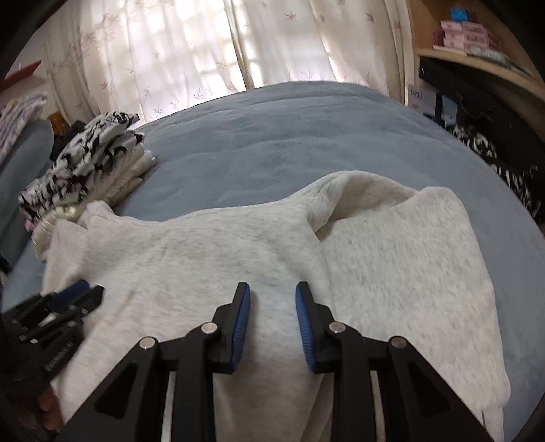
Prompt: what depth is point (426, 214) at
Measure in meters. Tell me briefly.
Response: The z-distance from the camera to point (426, 214) is 0.164 m.

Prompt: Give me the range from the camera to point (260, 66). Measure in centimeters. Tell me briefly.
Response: Seen from the camera, point (260, 66) lies at a depth of 82.8 cm.

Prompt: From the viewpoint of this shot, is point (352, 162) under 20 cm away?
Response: no

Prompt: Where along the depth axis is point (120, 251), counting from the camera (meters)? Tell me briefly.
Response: From the viewpoint of this photo, point (120, 251) is 0.163 m away.

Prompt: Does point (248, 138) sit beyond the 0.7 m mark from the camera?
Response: no

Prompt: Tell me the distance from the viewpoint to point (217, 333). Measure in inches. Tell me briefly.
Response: The distance between the lens and point (217, 333) is 2.9 in.

